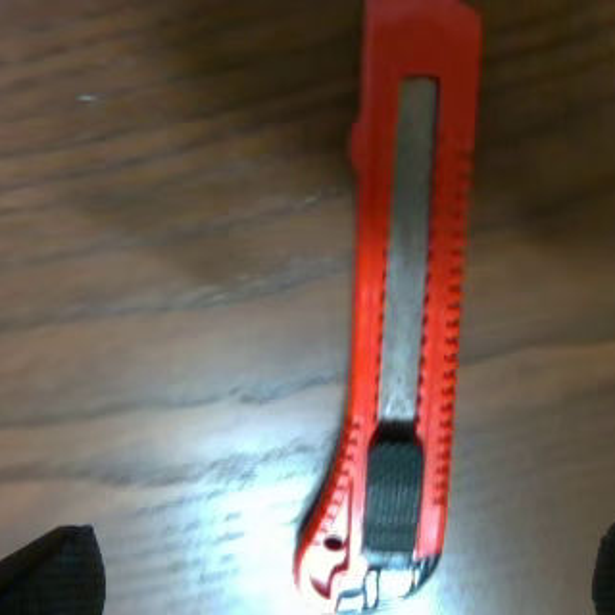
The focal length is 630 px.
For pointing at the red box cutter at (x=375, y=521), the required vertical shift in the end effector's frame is down.
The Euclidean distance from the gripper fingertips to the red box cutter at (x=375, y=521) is 5.9 centimetres.
